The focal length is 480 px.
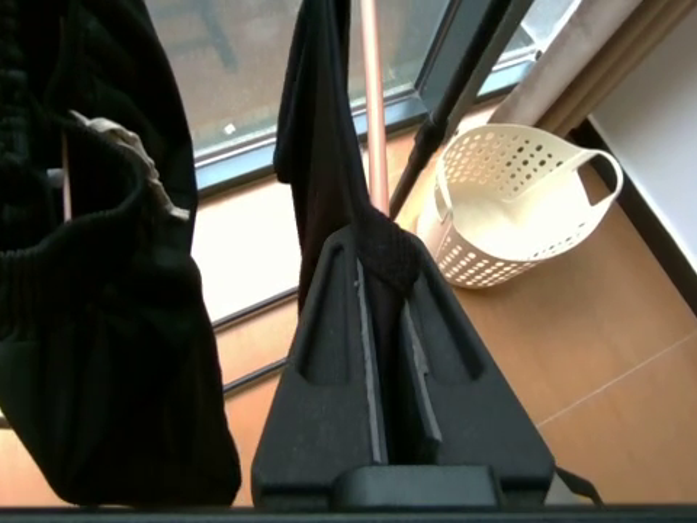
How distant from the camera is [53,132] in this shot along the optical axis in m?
0.269

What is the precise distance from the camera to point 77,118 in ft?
0.945

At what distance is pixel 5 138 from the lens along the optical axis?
8.95 inches

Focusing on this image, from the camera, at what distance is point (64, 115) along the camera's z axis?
280mm

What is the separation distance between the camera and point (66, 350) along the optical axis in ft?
0.680

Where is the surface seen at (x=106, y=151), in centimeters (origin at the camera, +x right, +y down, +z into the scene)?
(-14.6, -6.6, 27.9)

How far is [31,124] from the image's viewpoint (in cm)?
24.8

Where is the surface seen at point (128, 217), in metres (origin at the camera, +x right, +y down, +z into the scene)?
(-0.114, -0.023, 0.240)

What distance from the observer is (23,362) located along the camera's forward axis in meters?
0.189

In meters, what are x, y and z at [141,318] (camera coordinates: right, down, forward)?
(-0.113, 0.031, 0.254)

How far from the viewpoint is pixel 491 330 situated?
1.353 metres

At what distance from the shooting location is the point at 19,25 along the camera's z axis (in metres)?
0.251
